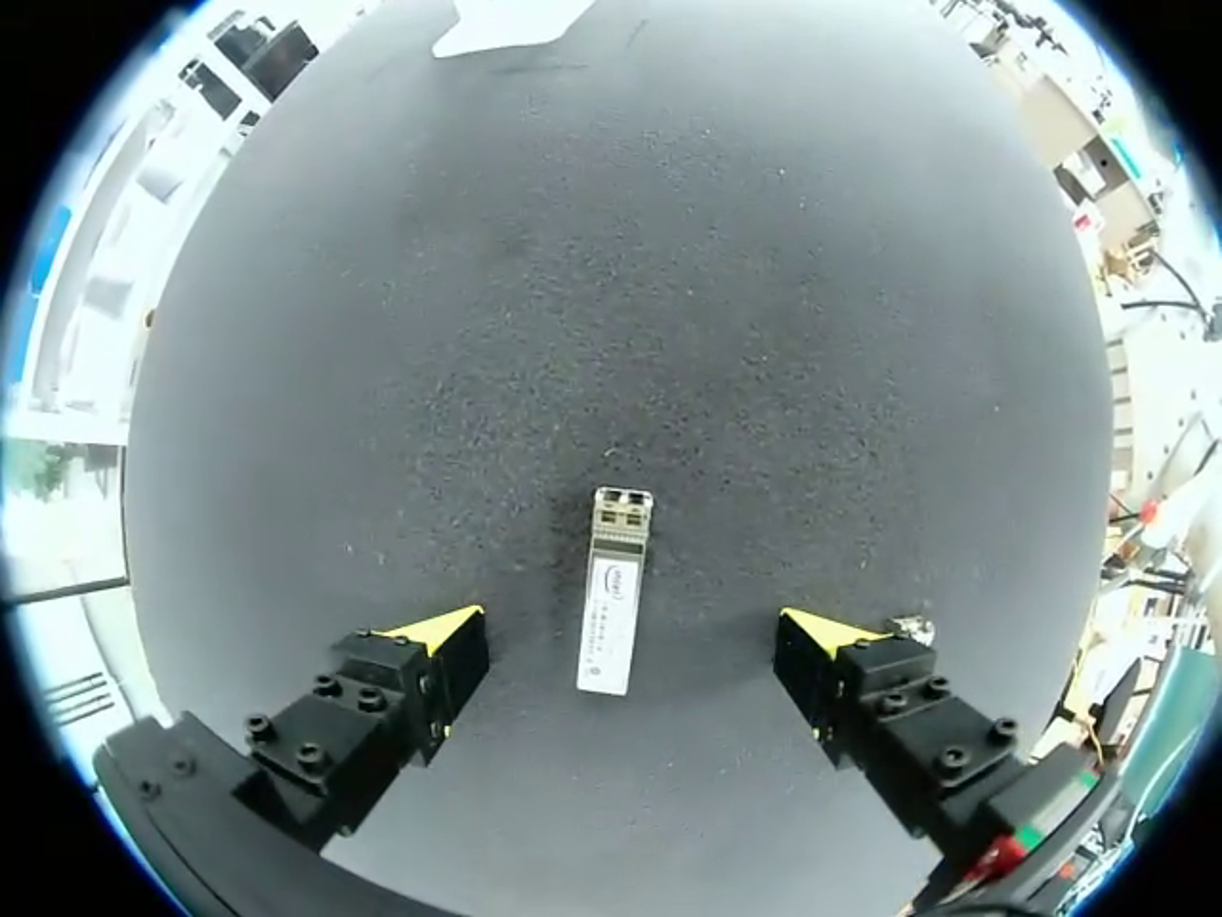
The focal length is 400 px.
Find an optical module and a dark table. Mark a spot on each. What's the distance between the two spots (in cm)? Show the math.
Optical module: pixel (613, 589), depth: about 9.5 cm
Dark table: pixel (573, 287), depth: about 10.6 cm
Gap across the image: about 8.2 cm
Depth gap = 10.6 - 9.5 = 1.1 cm
Straight-line distance = sqrt(gap across the image^2 + depth gap^2) = sqrt(8.2^2 + 1.1^2) = 8.3 cm
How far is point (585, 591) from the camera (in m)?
0.10
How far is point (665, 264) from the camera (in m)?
0.11
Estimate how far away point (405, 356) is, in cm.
10.6
